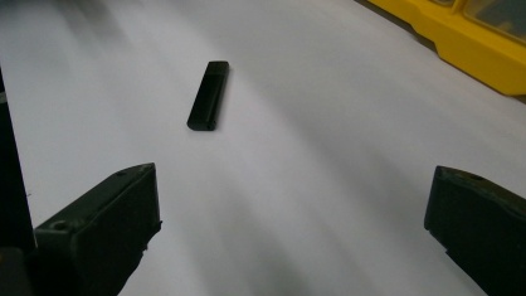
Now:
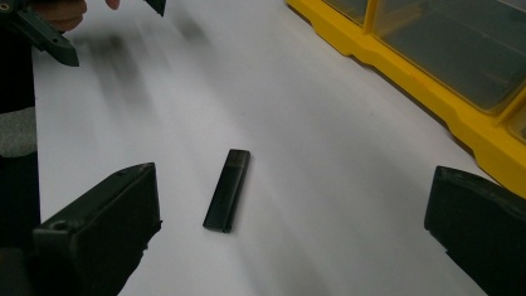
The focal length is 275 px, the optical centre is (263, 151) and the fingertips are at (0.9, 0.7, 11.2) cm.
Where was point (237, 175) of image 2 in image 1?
[217, 81]
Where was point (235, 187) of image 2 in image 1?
[216, 89]
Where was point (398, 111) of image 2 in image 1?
[366, 22]
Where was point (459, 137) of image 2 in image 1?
[422, 34]
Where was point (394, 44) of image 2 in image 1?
out of view
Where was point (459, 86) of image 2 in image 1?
out of view
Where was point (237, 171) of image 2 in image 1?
[217, 78]
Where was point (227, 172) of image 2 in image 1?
[207, 80]
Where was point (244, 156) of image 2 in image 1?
[223, 66]
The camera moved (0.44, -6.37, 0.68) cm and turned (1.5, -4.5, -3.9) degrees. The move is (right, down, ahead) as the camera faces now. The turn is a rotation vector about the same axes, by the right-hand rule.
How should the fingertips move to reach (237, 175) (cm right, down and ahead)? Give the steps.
Same point in image 1: (217, 81)
Lens distortion: small
With the camera's turn undone = (217, 81) rotated by (-1.5, 4.5, 3.9) degrees = (244, 87)
Shift in y = 87 − 175 = -88 px
Pixels from centre = 87 − 151 = -64 px
Depth = (focal length × move down − pixels from centre × move ahead) ÷ shift = (275 × (-6.37) − (-64) × 0.68) ÷ (-88) = (-1751.75 − (-43.52)) ÷ (-88) = -1708.23 ÷ (-88) = 19.4 cm
Right of the camera = (x − centre x) × depth ÷ focal length = (237 − 263) × 19.4 ÷ 275 = -1.8 cm
Down from the camera = (y − centre y) × depth ÷ focal length = (175 − 151) × 19.4 ÷ 275 = 1.7 cm
From the fingertips = (right, down, depth) − fingertips = (-1.8, 1.7, 19.4) − (0.9, 0.7, 11.2) = (-2.7, 1.0, 8.2) cm
Would the fingertips close on that exact spot? no
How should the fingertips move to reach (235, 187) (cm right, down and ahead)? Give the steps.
Same point in image 1: (216, 89)
Lens distortion: small
With the camera's turn undone = (216, 89) rotated by (-1.5, 4.5, 3.9) degrees = (242, 95)
Shift in y = 95 − 187 = -92 px
Pixels from centre = 95 − 151 = -56 px
Depth = (focal length × move down − pixels from centre × move ahead) ÷ shift = (275 × (-6.37) − (-56) × 0.68) ÷ (-92) = (-1751.75 − (-38.08)) ÷ (-92) = -1713.67 ÷ (-92) = 18.6 cm
Right of the camera = (x − centre x) × depth ÷ focal length = (235 − 263) × 18.6 ÷ 275 = -1.9 cm
Down from the camera = (y − centre y) × depth ÷ focal length = (187 − 151) × 18.6 ÷ 275 = 2.4 cm
From the fingertips = (right, down, depth) − fingertips = (-1.9, 2.4, 18.6) − (0.9, 0.7, 11.2) = (-2.8, 1.7, 7.4) cm
Would the fingertips close on that exact spot? no
